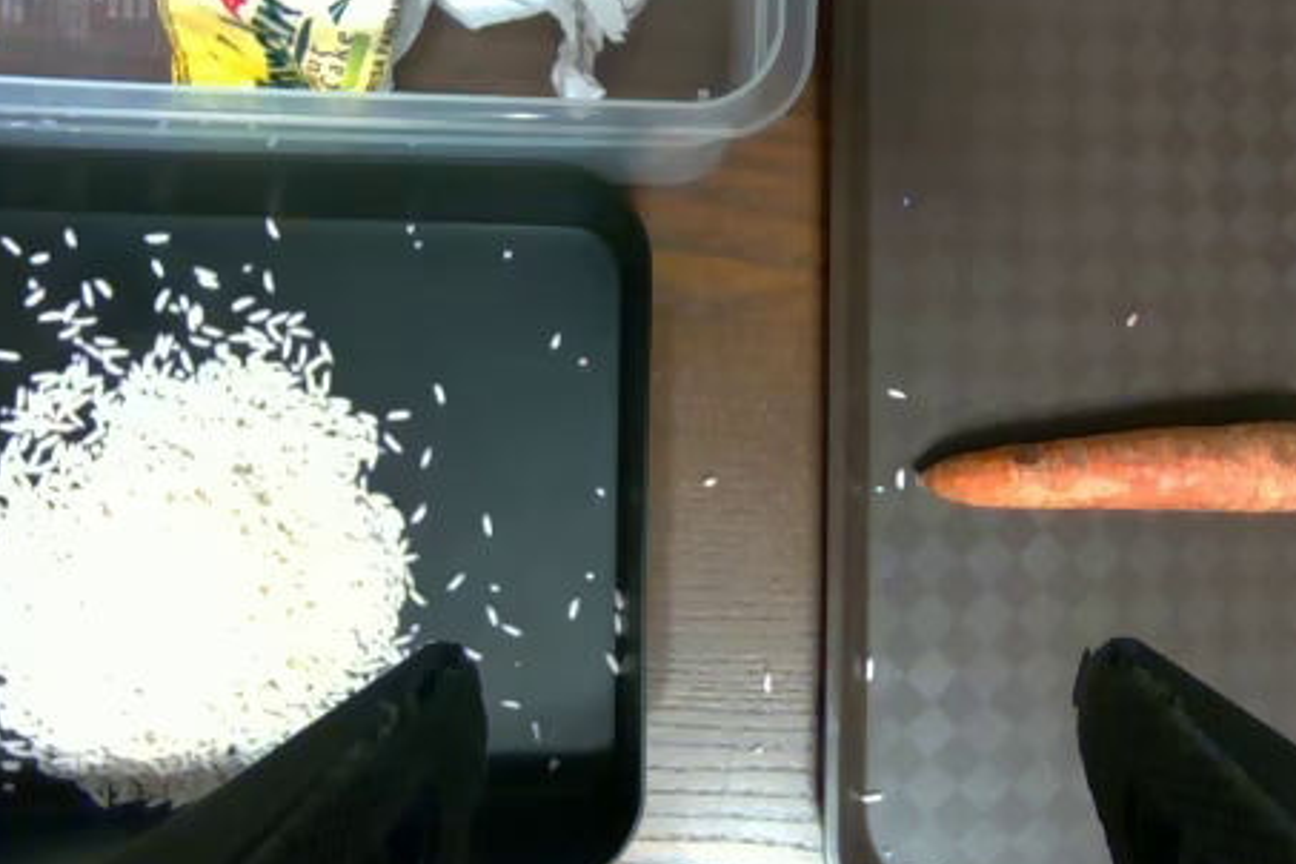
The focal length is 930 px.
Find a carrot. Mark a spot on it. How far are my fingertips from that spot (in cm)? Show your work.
Where the fingertips would meet: pixel (764, 691), depth ≈ 9.5 cm
Carrot: pixel (1245, 470), depth ≈ 27.1 cm
Forward = object depth - fingertip depth = 27.1 - 9.5 = 17.6 cm
Right of the fingertips ≈ 13.9 cm
Down from the fingertips ≈ -0.2 cm
Distance = sqrt(forward^2 + right^2 + down^2) = sqrt(17.6^2 + 13.9^2 + (-0.2)^2) = 22.4 cm
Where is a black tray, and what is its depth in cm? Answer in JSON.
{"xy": [444, 313], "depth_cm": 27.1}
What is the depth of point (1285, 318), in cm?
30.0
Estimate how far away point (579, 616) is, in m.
0.274
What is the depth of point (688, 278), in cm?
28.2
